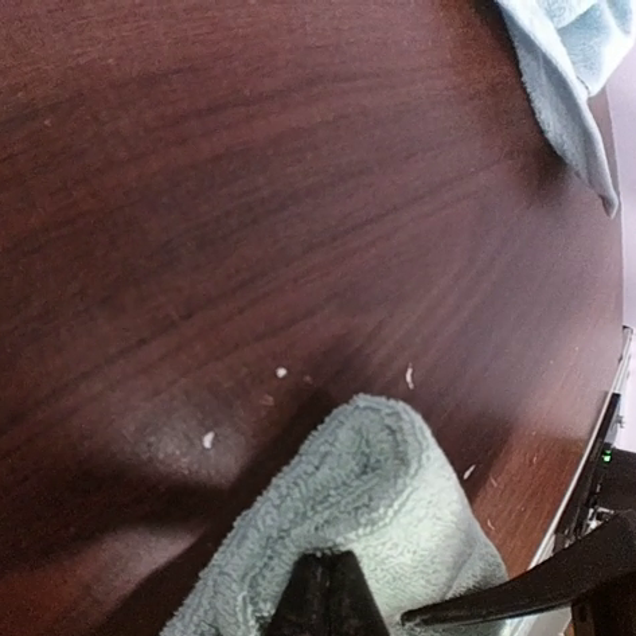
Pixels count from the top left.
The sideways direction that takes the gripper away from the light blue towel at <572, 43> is left.
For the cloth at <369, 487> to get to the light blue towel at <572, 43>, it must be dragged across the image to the right.
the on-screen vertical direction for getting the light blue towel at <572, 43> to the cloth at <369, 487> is down
